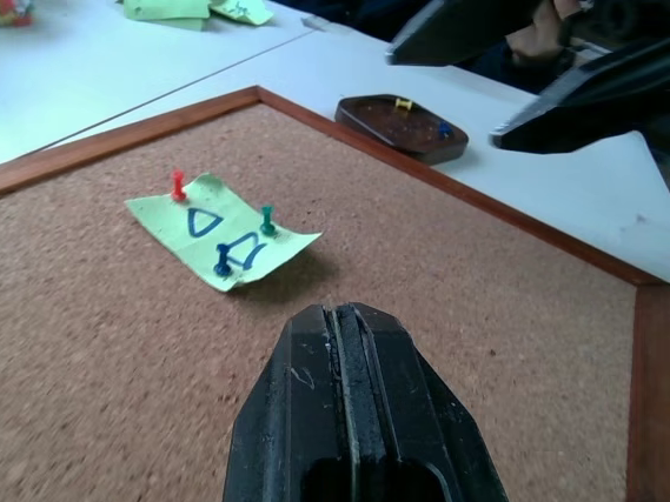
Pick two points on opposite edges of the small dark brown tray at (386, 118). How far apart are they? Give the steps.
Real size ≈ 10.0 cm
Opposite edges: (344, 98), (461, 153)
Apparent size = √((461 - 344)² + (153 - 98)²) = 129 px
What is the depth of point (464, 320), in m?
0.203
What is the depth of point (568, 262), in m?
0.259
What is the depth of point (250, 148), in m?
0.278
